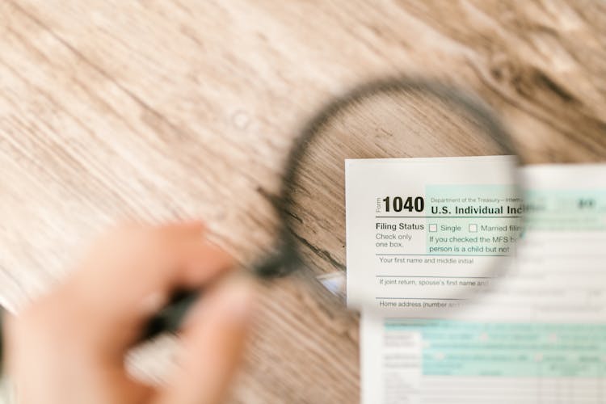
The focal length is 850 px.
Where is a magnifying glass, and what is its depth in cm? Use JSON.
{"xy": [447, 191], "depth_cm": 31.1}
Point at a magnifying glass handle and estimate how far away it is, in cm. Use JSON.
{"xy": [188, 297], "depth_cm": 27.7}
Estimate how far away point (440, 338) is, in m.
0.313
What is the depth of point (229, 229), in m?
0.318
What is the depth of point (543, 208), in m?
0.307
